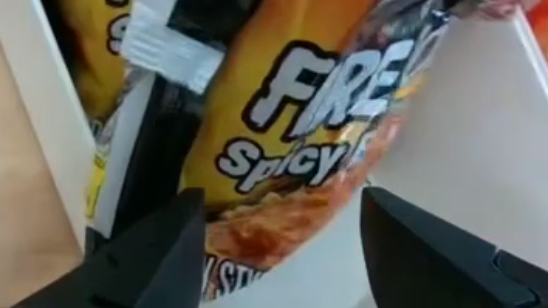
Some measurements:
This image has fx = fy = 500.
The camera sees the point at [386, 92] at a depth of 109 mm.
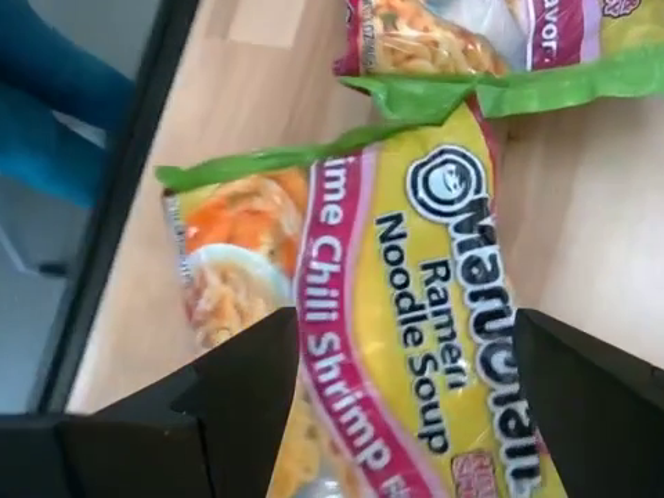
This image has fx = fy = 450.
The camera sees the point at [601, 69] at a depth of 125 mm.
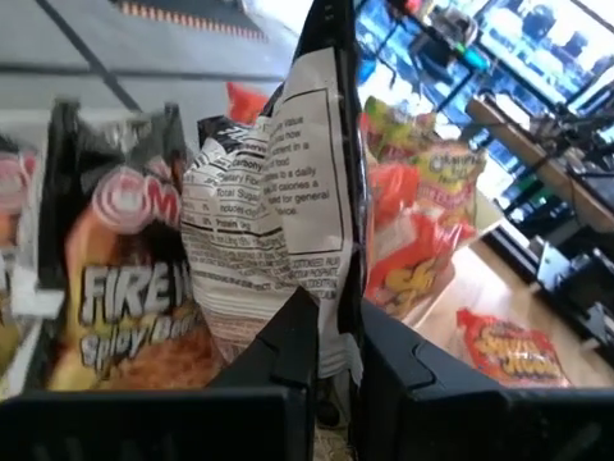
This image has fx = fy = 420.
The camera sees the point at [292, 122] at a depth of 92 mm.
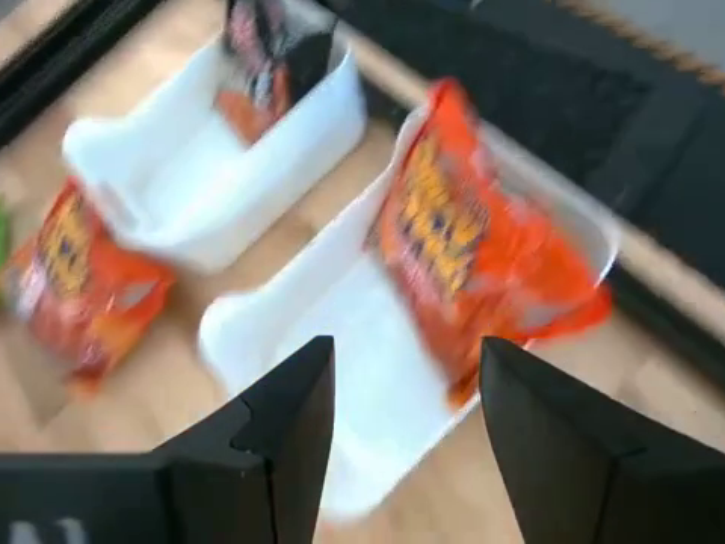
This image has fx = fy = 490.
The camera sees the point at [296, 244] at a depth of 372 mm.
